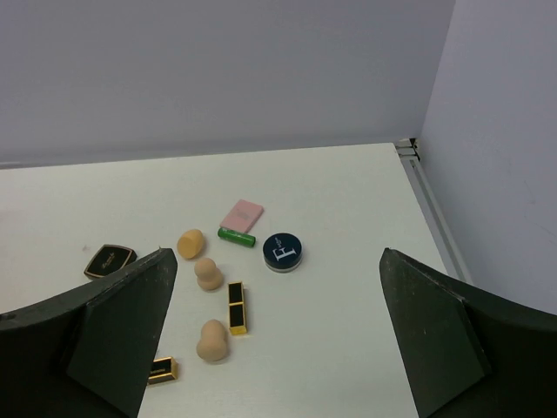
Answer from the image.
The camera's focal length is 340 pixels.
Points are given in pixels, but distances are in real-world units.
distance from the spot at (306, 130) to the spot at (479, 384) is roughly 732 mm
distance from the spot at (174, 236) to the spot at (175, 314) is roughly 157 mm
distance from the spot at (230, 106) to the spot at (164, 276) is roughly 641 mm
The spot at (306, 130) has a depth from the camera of 774 mm.
